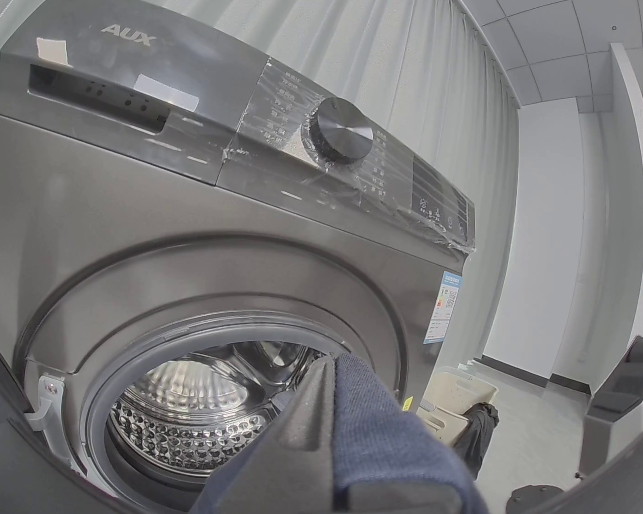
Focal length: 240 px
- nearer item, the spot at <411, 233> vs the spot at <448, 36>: The spot at <411, 233>
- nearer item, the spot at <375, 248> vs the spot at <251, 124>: The spot at <251, 124>
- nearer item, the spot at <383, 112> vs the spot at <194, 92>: The spot at <194, 92>
